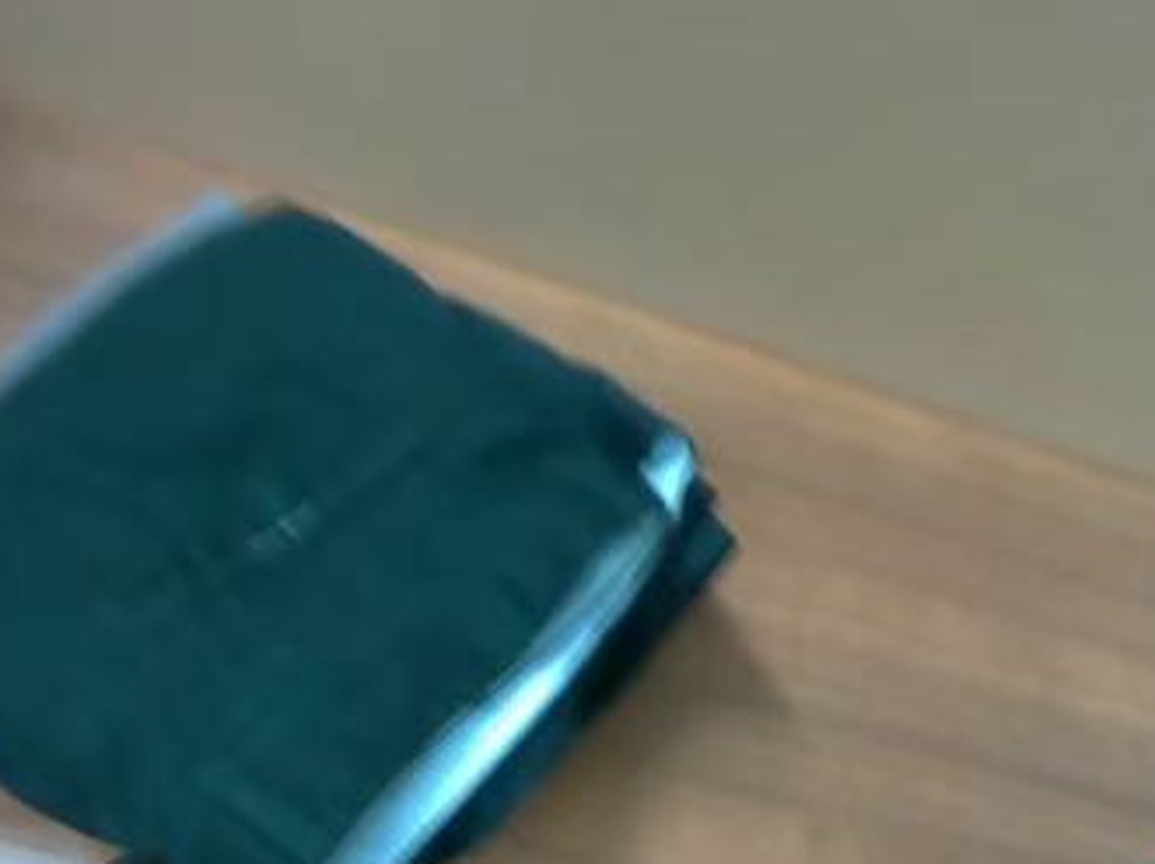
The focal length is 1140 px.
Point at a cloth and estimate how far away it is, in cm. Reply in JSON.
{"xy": [295, 543], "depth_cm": 39.7}
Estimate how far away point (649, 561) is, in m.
0.43
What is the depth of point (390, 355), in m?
0.43
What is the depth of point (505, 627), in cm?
40.1
